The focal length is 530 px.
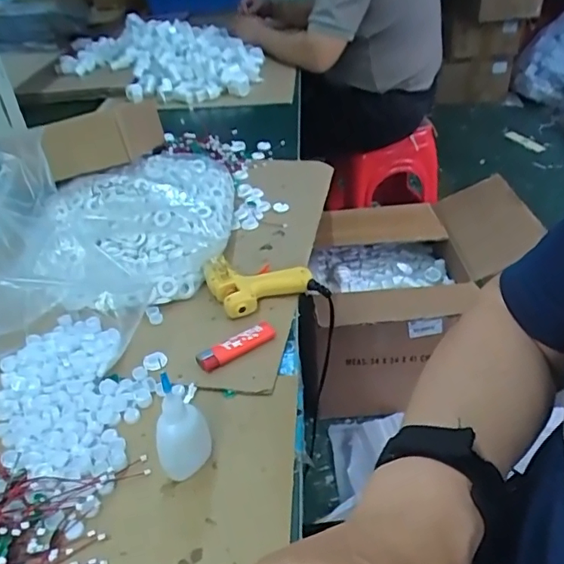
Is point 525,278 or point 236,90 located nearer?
point 525,278

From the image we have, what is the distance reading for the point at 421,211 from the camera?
4.321 feet

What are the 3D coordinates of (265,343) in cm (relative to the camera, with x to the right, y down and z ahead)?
(-1.7, 6.2, 53.2)

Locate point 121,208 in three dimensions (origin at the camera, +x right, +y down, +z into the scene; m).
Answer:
(-0.207, -0.094, 0.680)

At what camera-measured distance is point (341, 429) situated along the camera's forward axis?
1294mm

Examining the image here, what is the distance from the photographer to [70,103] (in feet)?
3.99

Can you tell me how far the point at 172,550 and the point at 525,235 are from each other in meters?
1.08

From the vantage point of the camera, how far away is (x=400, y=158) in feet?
5.33

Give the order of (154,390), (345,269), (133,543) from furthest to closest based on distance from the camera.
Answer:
(345,269) → (154,390) → (133,543)

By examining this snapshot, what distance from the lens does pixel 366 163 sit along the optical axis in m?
1.60

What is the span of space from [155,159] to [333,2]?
0.75 meters

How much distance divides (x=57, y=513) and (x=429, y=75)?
146.2cm

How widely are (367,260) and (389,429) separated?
16.86 inches

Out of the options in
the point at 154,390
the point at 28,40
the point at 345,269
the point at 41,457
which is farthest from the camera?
the point at 28,40

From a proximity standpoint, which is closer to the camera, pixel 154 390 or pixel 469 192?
pixel 154 390

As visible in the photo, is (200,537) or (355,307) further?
(355,307)

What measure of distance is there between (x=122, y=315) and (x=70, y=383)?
0.11 meters

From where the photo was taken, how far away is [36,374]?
487 millimetres

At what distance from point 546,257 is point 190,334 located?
0.34 meters

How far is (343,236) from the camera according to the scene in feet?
4.17

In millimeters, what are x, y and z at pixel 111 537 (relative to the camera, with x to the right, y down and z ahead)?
(-125, 187, 385)

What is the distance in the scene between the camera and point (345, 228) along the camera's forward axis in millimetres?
1279

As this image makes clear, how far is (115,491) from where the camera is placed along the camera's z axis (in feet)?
1.35
